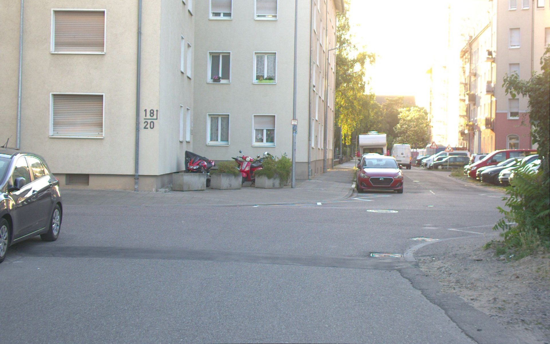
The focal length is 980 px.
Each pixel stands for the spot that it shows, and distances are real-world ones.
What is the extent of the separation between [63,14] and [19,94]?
2984 mm

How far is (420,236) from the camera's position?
1870 cm

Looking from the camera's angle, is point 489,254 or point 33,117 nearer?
point 489,254

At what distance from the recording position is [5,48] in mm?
32433

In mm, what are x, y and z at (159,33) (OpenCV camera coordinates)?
(-3724, -4417, 32303)

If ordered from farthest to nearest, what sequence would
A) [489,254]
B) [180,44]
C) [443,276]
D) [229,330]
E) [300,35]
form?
1. [300,35]
2. [180,44]
3. [489,254]
4. [443,276]
5. [229,330]

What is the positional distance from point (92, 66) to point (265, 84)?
56.8 feet

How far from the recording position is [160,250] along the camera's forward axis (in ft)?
48.9

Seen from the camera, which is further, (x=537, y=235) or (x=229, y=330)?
(x=537, y=235)

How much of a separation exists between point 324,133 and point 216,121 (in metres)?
7.55

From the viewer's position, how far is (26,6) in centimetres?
3243

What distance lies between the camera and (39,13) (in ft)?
106

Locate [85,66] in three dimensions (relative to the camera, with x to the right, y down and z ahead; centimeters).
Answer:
(-618, -336, 3240)

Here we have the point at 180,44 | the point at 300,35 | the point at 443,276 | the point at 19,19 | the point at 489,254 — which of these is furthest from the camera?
the point at 300,35

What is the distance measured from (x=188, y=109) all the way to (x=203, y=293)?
27.9 metres

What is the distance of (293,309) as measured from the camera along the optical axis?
1017 cm

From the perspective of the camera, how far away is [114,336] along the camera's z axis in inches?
328

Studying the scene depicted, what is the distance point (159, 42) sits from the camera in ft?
106

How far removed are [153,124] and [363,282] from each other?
68.0ft

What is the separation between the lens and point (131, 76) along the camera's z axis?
32384 mm

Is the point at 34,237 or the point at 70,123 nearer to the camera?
the point at 34,237

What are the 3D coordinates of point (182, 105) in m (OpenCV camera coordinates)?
(-3.37, -2.30, 36.30)

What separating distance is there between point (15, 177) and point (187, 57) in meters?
24.7
